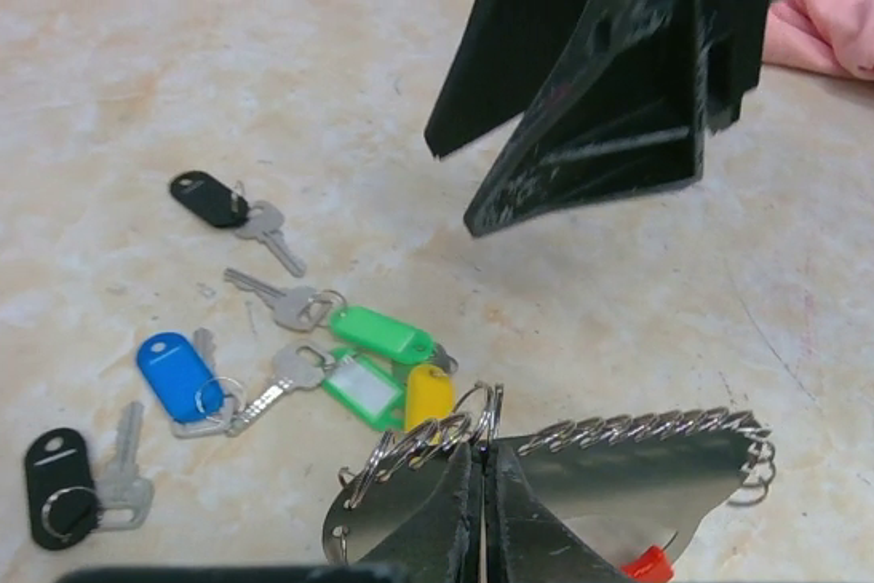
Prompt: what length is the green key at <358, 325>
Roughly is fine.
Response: Around 49 mm long.

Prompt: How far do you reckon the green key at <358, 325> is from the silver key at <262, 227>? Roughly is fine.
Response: They're about 80 mm apart.

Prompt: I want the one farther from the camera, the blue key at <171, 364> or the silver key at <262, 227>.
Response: The silver key is further.

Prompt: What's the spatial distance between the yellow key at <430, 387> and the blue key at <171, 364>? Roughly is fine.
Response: It's about 106 mm.

